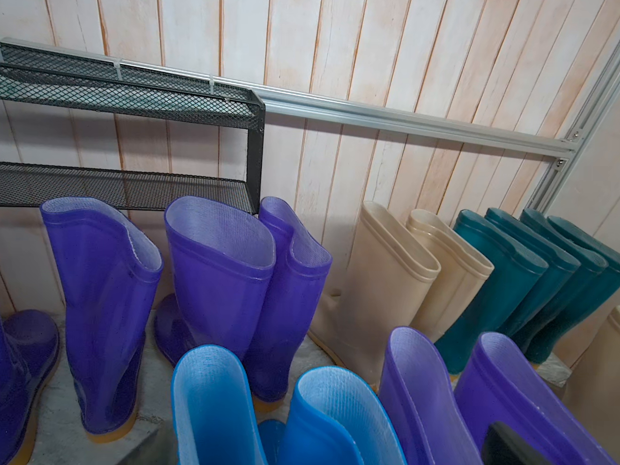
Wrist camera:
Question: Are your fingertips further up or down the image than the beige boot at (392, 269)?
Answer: Down.

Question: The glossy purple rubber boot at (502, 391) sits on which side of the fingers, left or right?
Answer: Right.

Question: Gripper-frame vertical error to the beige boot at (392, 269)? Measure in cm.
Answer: Down by 10.5 cm.

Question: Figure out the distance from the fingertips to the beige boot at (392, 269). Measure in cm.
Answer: About 32.1 cm.

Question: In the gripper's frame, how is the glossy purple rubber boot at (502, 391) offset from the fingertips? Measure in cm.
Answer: Right by 13.6 cm, down by 11.2 cm and forward by 11.5 cm.

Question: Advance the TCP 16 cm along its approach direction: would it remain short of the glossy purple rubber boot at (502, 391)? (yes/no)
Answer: No.

